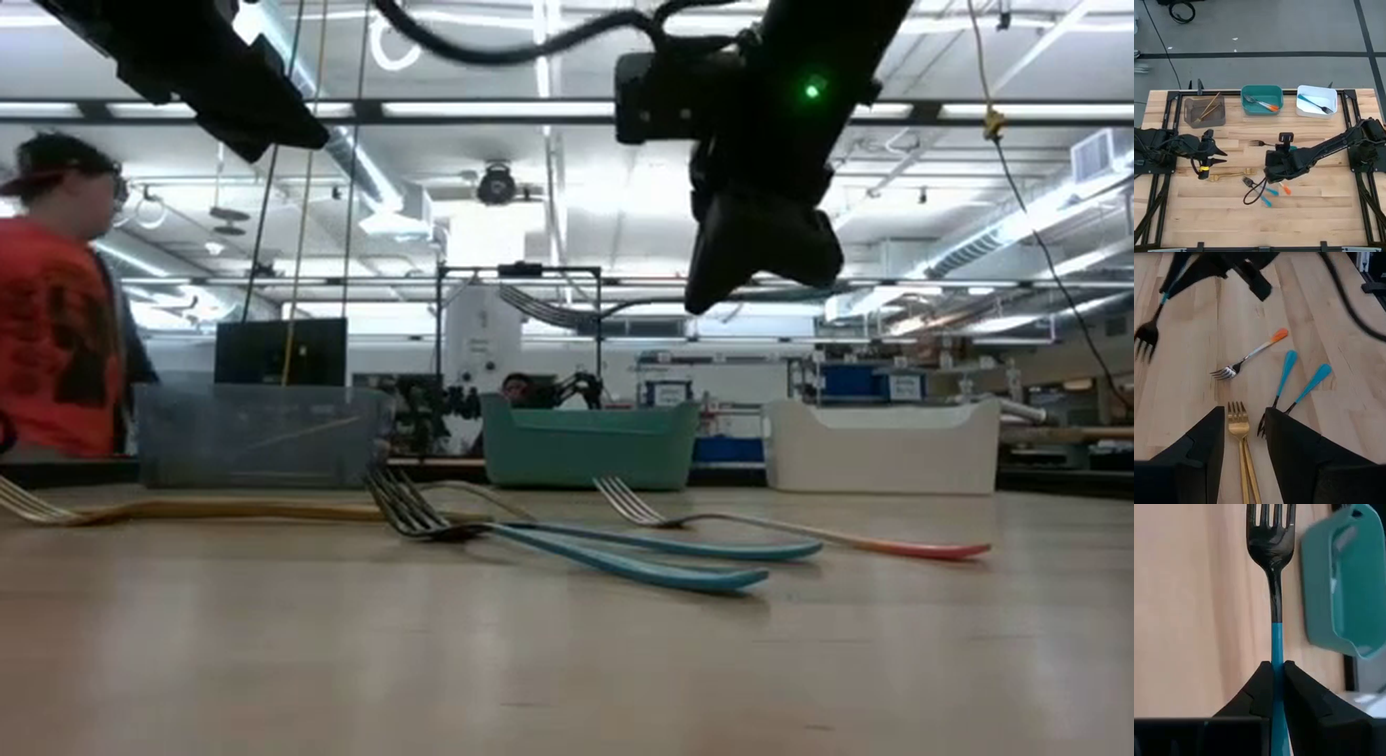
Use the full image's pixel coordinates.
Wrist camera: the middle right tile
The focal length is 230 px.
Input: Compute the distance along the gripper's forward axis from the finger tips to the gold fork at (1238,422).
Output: approx. 16.0 centimeters
